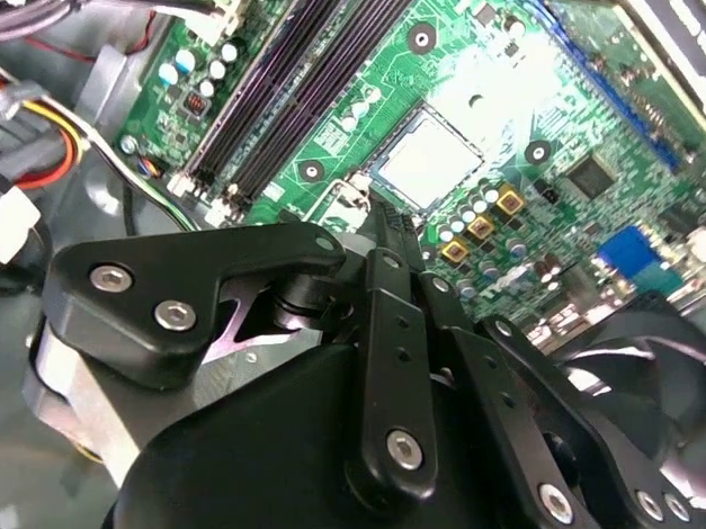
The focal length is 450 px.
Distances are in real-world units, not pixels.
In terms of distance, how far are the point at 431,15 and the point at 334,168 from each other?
3.01 inches

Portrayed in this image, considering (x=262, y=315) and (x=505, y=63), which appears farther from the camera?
(x=505, y=63)

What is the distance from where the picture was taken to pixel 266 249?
0.329 ft

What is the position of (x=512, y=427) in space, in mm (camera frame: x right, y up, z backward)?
(28, -28, -78)

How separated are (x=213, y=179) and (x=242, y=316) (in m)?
0.123

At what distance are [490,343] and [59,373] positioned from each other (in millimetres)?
86

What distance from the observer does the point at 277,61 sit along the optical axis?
0.179m

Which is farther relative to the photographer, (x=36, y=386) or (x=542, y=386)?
(x=542, y=386)

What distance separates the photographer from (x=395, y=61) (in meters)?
0.184

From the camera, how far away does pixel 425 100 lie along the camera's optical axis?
0.628 ft

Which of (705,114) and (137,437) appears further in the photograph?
(705,114)

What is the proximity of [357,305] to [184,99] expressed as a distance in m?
0.136

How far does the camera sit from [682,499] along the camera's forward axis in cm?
8.6

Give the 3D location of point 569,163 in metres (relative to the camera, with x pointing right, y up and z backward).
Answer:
(0.102, 0.048, -0.209)

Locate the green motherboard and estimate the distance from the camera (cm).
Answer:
(557, 93), 19.1 cm

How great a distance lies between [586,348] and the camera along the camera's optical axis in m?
0.204

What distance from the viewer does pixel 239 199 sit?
0.694 ft

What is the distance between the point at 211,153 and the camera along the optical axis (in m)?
0.202
